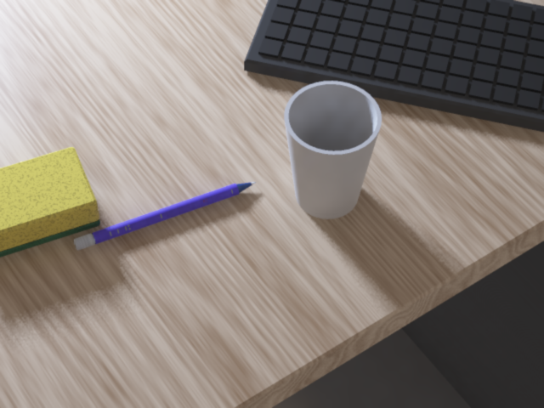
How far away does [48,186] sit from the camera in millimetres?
882

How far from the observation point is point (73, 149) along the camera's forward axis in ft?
2.97

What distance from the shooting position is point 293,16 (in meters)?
1.01

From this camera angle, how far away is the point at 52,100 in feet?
3.19

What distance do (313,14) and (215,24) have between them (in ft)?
0.27

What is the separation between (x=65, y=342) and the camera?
0.84 meters

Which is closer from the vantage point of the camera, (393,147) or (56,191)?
(56,191)

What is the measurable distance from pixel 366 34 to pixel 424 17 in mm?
53

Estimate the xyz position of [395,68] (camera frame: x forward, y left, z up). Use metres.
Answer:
(0.974, -0.098, 0.108)

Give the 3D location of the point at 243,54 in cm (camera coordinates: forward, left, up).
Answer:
(100.4, 2.3, 12.2)

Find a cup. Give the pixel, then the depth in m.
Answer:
(332, 129), 0.898 m

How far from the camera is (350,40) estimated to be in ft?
3.25

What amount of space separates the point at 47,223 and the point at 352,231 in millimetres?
220

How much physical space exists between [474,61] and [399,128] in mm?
88

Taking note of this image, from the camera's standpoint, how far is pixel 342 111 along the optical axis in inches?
34.81

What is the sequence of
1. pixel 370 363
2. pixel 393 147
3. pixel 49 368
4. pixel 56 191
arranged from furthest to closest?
pixel 370 363 > pixel 393 147 > pixel 56 191 > pixel 49 368

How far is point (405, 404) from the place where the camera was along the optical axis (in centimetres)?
177.0

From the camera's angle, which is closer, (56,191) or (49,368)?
(49,368)
